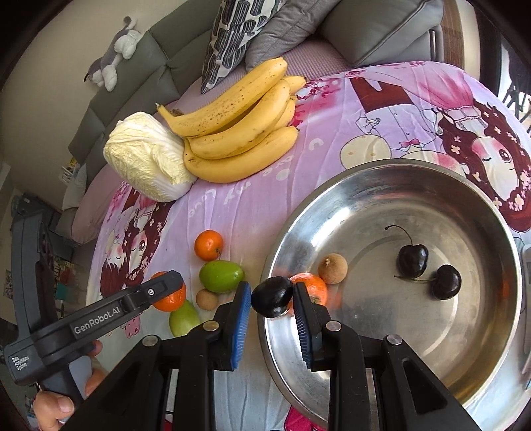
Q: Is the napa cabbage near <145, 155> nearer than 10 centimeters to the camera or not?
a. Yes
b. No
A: b.
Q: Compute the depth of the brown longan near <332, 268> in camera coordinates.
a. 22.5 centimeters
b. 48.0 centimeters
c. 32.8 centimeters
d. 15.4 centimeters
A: d.
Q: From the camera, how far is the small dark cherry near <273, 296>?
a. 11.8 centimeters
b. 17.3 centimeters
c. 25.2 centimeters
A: a.
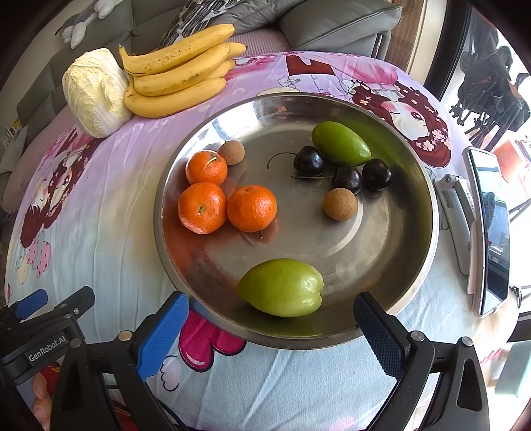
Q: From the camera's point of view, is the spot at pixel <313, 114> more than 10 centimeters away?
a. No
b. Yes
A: b.
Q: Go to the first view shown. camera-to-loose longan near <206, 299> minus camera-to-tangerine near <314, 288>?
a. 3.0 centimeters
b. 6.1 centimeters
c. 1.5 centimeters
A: b.
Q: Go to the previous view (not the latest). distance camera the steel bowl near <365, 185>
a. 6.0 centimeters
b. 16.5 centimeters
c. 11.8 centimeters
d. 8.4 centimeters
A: b.
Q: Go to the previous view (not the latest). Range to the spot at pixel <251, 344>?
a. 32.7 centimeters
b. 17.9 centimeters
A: b.
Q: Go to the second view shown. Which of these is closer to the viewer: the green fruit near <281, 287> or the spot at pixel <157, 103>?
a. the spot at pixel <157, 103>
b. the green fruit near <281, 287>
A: b.
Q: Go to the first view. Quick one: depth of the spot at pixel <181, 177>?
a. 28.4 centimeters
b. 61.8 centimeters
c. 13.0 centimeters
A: a.
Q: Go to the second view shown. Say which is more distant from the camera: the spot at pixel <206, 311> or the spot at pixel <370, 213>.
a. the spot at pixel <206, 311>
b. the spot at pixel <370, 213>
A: b.
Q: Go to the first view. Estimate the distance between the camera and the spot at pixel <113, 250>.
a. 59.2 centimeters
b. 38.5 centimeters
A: b.
